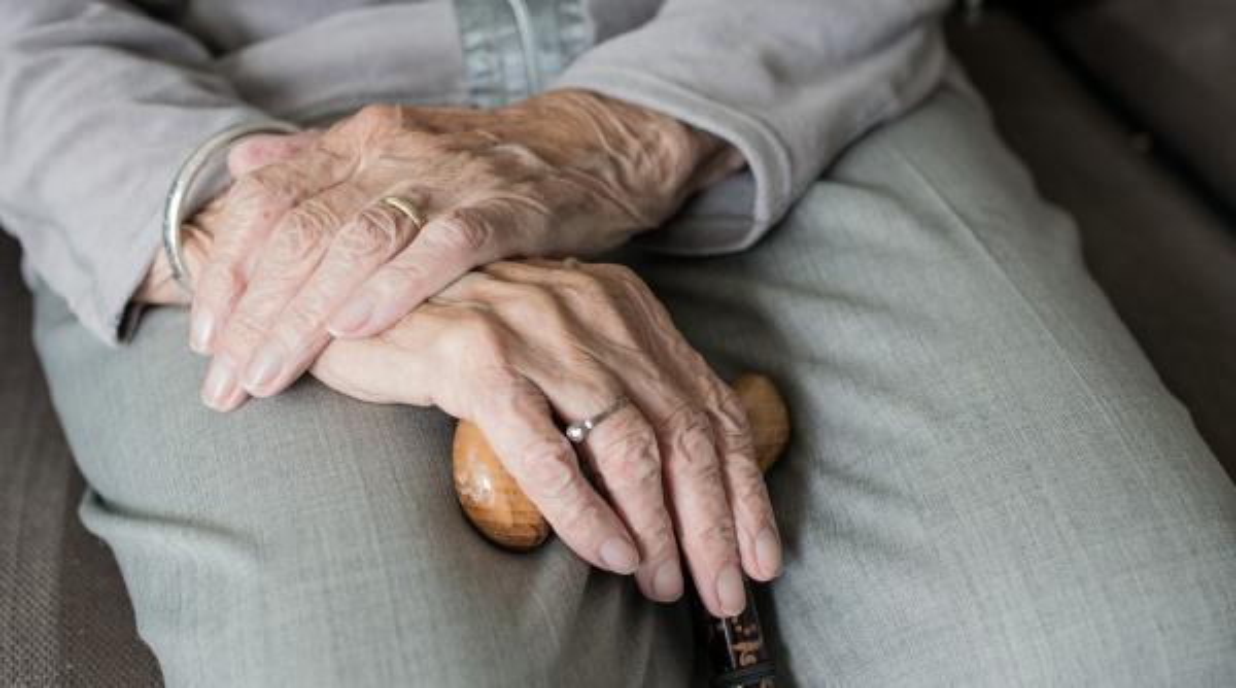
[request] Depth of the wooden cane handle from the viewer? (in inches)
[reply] About 22.3 inches
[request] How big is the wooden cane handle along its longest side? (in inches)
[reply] About 4.4 inches
